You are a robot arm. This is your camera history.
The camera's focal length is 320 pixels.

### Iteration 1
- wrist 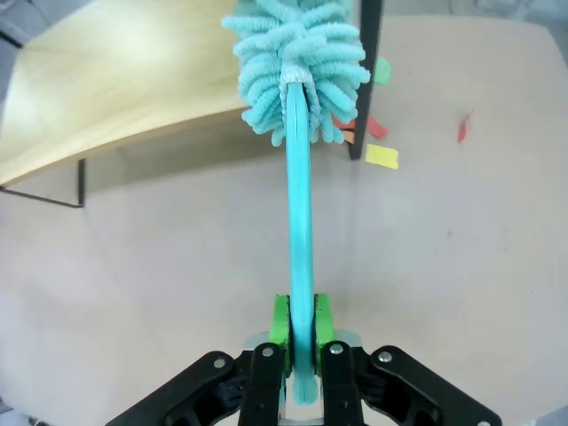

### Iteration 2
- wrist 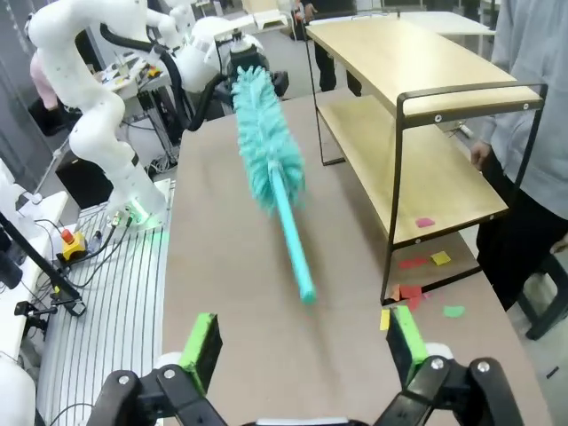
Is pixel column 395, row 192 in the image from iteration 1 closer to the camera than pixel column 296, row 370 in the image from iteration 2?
yes

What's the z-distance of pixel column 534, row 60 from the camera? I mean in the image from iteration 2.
41.7 cm

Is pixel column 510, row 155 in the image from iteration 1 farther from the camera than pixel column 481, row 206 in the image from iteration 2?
no

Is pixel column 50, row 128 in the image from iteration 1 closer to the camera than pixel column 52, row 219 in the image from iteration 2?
yes

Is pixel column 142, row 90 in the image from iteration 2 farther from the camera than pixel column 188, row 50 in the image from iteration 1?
yes

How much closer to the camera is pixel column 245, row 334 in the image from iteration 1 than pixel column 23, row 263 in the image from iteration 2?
43.9 cm

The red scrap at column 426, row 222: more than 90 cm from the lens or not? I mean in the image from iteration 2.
no

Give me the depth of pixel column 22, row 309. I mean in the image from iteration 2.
66.9 cm

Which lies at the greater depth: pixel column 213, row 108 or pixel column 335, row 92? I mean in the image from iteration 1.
pixel column 213, row 108

